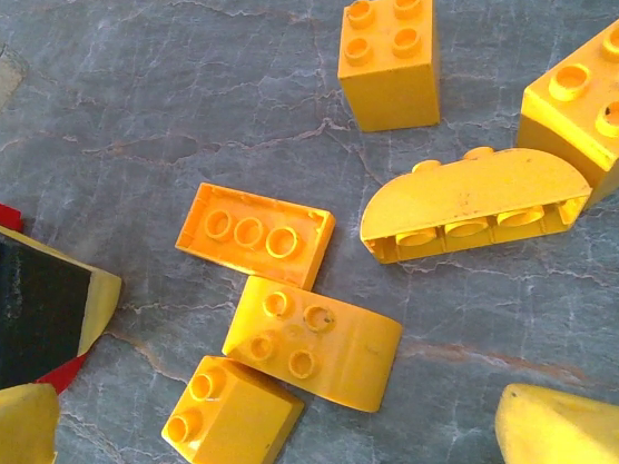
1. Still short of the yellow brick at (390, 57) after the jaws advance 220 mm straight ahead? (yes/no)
No.
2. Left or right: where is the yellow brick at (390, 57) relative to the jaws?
Right, no doubt.
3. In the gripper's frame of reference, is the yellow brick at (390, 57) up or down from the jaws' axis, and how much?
The gripper should go 65 mm up.
